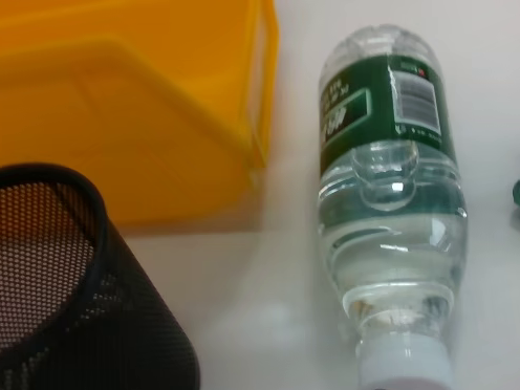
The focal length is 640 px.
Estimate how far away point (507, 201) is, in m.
0.30
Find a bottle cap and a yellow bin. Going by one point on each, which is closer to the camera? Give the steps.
Bottle cap: at (404, 367), depth ≈ 21.5 cm
Yellow bin: at (146, 94), depth ≈ 25.6 cm
Compare the depths: 21.5 < 25.6
Closer: bottle cap
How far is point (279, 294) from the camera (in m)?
0.30
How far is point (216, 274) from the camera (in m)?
0.31
